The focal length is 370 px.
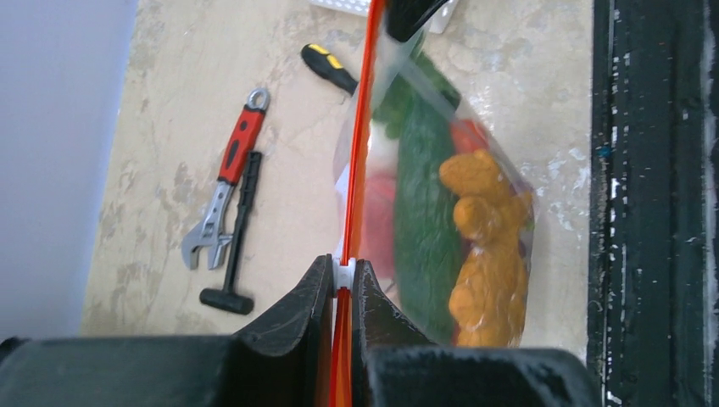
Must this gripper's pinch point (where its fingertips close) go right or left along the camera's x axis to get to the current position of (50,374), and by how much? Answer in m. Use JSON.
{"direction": "left", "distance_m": 0.019}

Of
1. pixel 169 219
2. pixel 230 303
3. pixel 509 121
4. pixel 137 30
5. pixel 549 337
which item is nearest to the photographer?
pixel 549 337

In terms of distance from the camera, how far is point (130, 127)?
0.605 m

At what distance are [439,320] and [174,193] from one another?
0.468 m

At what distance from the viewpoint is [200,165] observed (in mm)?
522

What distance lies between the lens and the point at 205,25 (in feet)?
1.845

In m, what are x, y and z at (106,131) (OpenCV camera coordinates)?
(-0.446, -0.127, 0.626)

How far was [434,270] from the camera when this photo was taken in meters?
0.207

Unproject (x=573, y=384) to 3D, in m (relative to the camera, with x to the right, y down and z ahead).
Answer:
(0.018, 0.015, 0.031)

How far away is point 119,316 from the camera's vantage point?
1.791 feet

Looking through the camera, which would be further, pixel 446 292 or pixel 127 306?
pixel 127 306

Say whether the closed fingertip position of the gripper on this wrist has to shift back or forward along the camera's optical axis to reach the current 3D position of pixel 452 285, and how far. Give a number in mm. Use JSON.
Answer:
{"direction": "forward", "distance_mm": 62}

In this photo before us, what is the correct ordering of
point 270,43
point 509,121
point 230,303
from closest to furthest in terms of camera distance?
point 509,121 → point 230,303 → point 270,43

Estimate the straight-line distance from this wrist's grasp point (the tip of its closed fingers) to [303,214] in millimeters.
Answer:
295

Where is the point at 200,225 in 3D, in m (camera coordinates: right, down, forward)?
(-0.219, 0.027, 0.488)

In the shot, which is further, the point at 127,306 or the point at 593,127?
the point at 127,306

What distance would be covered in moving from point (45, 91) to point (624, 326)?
0.787m

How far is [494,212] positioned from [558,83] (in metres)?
0.202

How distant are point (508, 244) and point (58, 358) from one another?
22.5 cm

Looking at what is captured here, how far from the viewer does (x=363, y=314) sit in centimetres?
8.8

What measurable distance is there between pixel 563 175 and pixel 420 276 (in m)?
0.205

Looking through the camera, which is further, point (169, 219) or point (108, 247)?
point (108, 247)

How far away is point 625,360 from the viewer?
289mm

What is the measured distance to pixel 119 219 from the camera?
581 millimetres

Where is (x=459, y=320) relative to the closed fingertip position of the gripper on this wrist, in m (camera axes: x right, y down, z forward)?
(0.062, 0.041, 0.059)

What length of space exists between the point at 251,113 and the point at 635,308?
458 mm

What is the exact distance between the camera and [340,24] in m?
0.456
